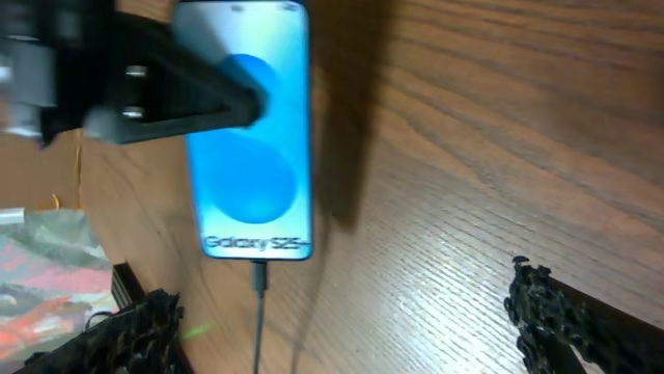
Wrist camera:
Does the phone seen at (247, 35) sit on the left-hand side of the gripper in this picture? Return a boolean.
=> True
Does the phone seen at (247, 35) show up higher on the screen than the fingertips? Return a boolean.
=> True.
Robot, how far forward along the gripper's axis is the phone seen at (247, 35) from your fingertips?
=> Roughly 122 millimetres.
